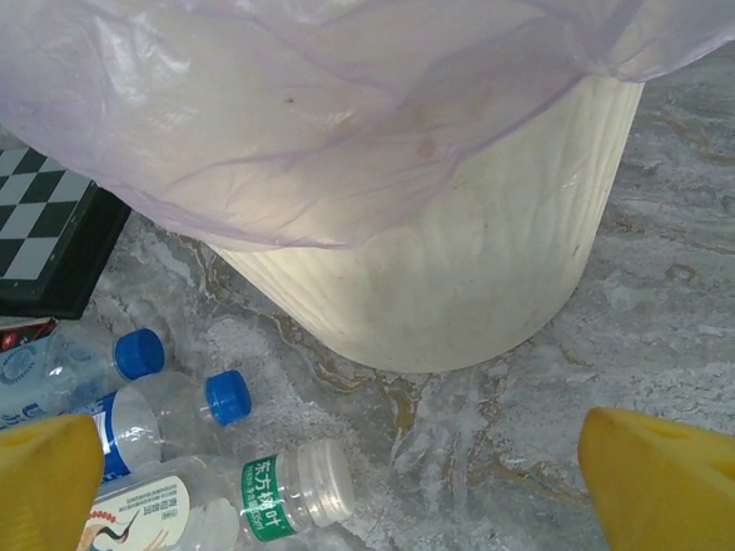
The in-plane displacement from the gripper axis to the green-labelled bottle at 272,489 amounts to 32mm left and 137mm down.
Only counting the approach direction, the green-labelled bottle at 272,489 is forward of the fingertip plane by 98mm.
